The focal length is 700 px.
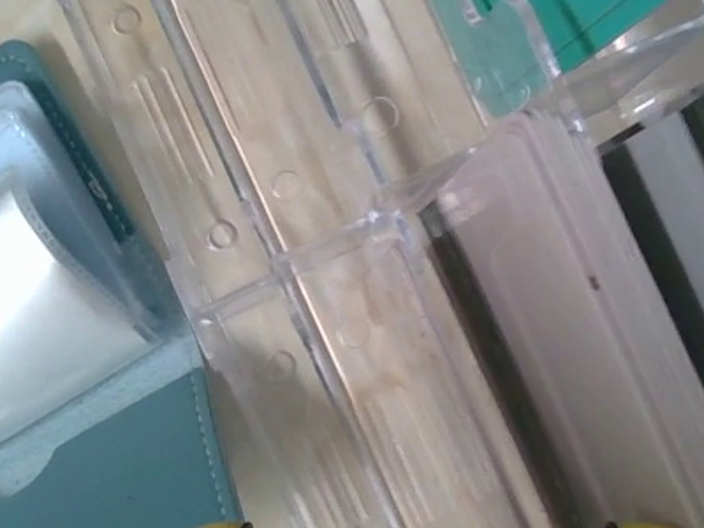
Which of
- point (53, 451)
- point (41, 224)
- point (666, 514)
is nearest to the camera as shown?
point (666, 514)

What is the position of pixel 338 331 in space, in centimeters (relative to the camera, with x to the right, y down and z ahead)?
(-0.3, 1.8, 18.2)

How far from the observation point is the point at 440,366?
17.9cm

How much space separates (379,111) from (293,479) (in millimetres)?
99

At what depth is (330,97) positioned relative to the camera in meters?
0.185

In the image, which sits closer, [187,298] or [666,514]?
[666,514]

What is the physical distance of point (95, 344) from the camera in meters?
0.170

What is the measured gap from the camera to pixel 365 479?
180 mm

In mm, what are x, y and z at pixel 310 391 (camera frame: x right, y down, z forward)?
(-10, 33, 182)

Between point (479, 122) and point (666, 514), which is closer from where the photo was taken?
point (666, 514)

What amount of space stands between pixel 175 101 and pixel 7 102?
3.9 centimetres

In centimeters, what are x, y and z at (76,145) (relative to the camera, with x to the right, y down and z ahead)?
(-6.9, -3.0, 18.5)

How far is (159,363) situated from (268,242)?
41mm

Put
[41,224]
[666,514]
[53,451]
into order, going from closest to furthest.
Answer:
[666,514], [41,224], [53,451]

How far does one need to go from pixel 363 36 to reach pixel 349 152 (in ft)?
0.101

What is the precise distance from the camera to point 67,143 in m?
0.185

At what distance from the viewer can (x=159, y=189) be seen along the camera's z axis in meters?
0.189

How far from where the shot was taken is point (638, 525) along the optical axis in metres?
0.082

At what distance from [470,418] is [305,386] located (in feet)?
0.144

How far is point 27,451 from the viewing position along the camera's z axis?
0.180 metres

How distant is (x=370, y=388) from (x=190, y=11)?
0.360ft

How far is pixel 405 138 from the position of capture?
0.182 meters
